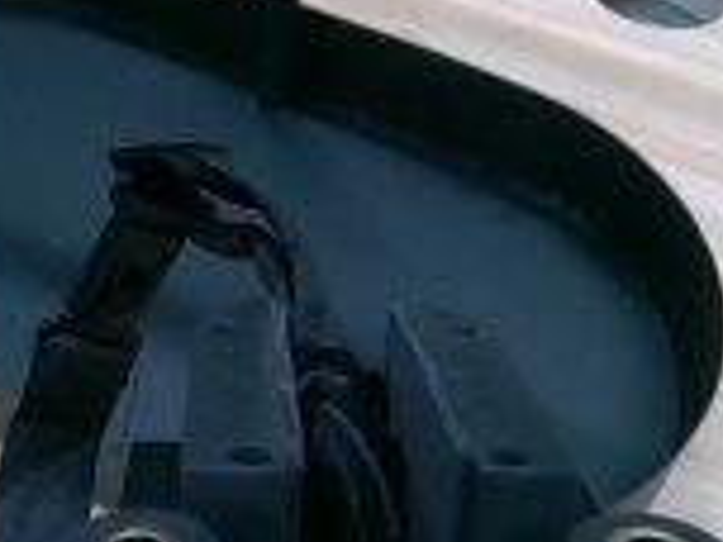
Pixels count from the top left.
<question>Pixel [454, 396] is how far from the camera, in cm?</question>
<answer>8.6 cm</answer>
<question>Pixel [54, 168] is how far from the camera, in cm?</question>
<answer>29.6 cm</answer>
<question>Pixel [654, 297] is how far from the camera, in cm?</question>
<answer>27.4 cm</answer>
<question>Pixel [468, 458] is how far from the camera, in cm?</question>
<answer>7.7 cm</answer>
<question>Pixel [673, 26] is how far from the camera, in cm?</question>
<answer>39.7 cm</answer>
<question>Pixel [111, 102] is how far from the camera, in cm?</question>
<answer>31.8 cm</answer>
